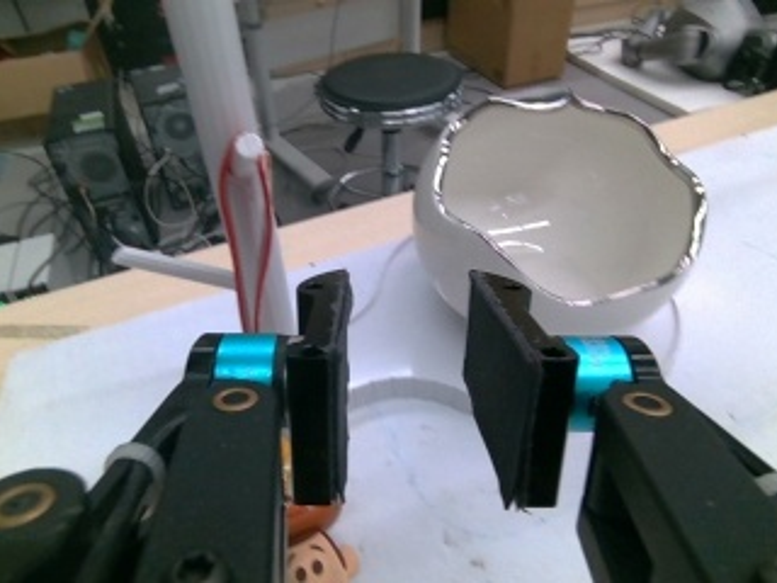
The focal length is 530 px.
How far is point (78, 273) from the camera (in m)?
1.407
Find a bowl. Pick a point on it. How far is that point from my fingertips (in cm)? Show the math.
Where the fingertips would meet: at (402, 326), depth ~ 11.4 cm
Bowl: at (562, 202), depth ~ 30.5 cm
Forward = object depth - fingertip depth = 30.5 - 11.4 = 19.1 cm
Right of the fingertips ~ 10.9 cm
Down from the fingertips ~ -5.9 cm
Straight-line distance = sqrt(forward**2 + right**2 + down**2) = sqrt(19.1**2 + 10.9**2 + (-5.9)**2) = 22.8 cm
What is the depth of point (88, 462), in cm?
25.4
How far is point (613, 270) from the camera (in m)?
0.279
